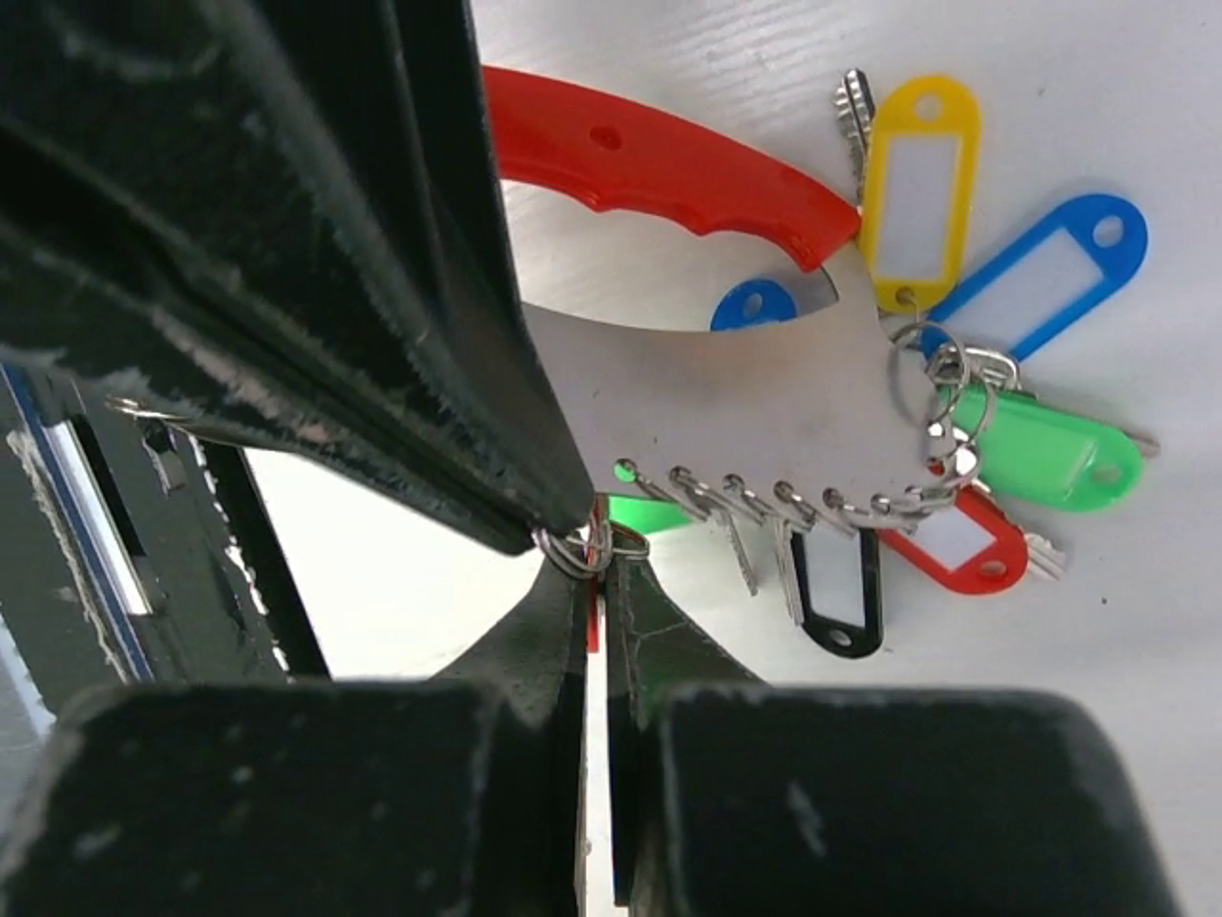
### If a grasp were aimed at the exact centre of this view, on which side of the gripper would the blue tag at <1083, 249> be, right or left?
right

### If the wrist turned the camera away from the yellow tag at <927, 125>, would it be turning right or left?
left

